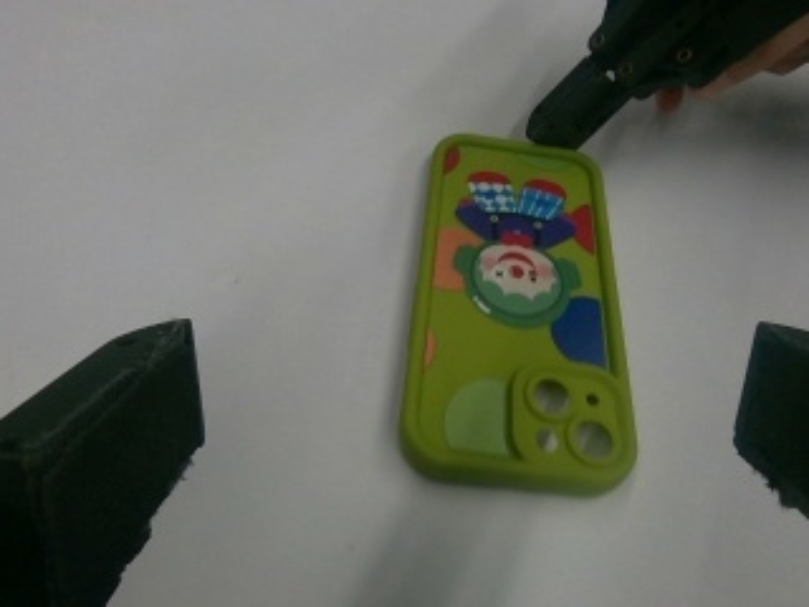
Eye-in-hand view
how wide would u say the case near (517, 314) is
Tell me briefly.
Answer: Just about 7.3 cm.
